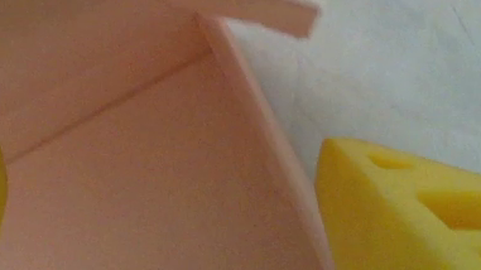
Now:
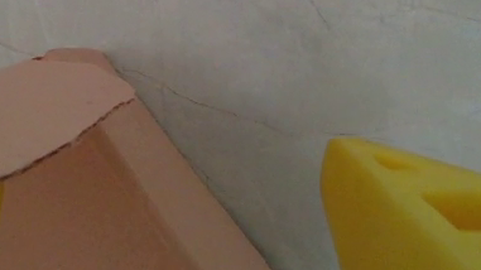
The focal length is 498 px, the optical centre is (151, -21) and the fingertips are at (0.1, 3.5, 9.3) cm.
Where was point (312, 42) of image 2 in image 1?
[449, 44]
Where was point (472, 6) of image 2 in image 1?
out of view
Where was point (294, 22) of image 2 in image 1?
[435, 24]
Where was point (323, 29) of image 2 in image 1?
[462, 35]
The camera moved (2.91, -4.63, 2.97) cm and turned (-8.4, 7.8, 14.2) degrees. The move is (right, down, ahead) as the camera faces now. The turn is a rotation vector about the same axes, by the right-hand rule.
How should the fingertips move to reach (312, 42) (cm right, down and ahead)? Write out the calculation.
Same point in image 1: (449, 44)
Lens distortion: small
Corrected for the turn = (449, 44) rotated by (8.4, -7.8, -14.2) degrees = (362, -93)
Disparity in y = -93 − 42 = -135 px
Pixels from centre = -93 − (-21) = -72 px
Depth = (focal length × move down − pixels from centre × move ahead) / disparity = (498 × (-4.63) − (-72) × 2.97) / (-135) = (-2305.74 − (-213.84)) / (-135) = -2091.9 / (-135) = 15.5 cm
Right of the camera = (x − centre x) × depth / focal length = (312 − 151) × 15.5 / 498 = 5.0 cm
Down from the camera = (y − centre y) × depth / focal length = (42 − (-21)) × 15.5 / 498 = 2.0 cm
From the fingertips = (right, down, depth) − fingertips = (5.0, 2.0, 15.5) − (0.1, 3.5, 9.3) = (4.9, -1.5, 6.2) cm
Is that point where the fingertips would close? no
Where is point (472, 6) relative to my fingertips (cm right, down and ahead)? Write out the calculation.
Same point in image 1: out of view, so can't triangulate
Depth by eye ≈ 14.4 cm
Right of the camera = (x − centre x) × depth / focal length = (472 − 151) × 14.4 / 498 = 9.3 cm
Down from the camera = (y − centre y) × depth / focal length = (6 − (-21)) × 14.4 / 498 = 0.8 cm
From the fingertips = (right, down, depth) − fingertips = (9.3, 0.8, 14.4) − (0.1, 3.5, 9.3) = (9.2, -2.7, 5.1) cm
Is that point where the fingertips would close? no
